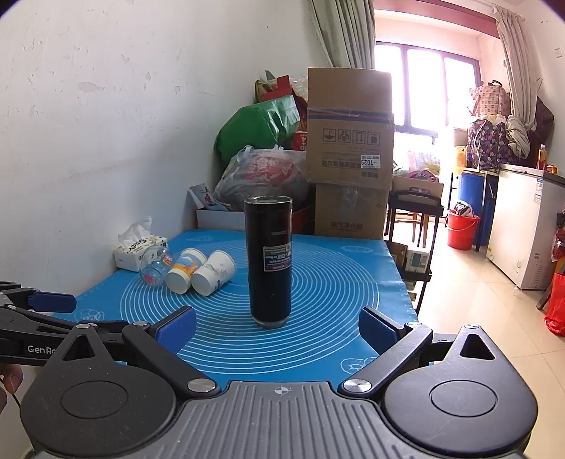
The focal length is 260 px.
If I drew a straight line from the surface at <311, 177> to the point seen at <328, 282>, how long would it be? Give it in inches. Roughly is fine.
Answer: roughly 14 in
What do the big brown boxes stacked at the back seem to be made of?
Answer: Cardboard
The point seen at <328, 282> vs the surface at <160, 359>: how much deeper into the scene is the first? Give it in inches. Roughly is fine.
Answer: roughly 19 in
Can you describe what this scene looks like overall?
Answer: A robot gripper with dark jaws reaches over a blue-topped table where a tall black cylinder stands near a few smaller containers. Behind it, cardboard boxes and filled plastic bags are stacked by a white wall. On the right, a bright room with a tiled floor holds a stool, a red bucket, a white appliance and some bags.
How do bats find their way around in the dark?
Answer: Many bats make high-pitched calls and listen for the echoes that bounce back.
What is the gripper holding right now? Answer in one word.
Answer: Nothing
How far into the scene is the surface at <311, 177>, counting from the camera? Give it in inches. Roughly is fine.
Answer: roughly 31 in
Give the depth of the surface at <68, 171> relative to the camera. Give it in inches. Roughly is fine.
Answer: roughly 16 in
